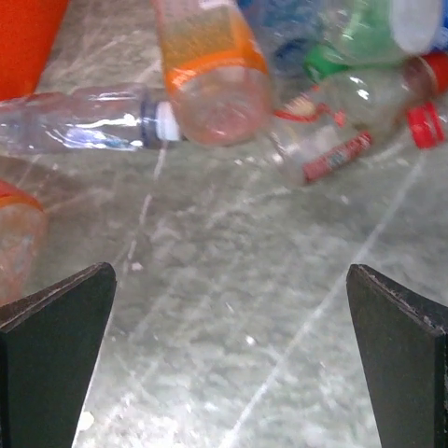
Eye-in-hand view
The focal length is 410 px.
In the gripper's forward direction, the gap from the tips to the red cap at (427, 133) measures 16.1 cm.
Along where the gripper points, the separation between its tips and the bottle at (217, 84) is 15.1 cm.
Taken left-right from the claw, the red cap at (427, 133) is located 13.9 cm to the right.
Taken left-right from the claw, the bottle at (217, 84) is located 1.3 cm to the left.
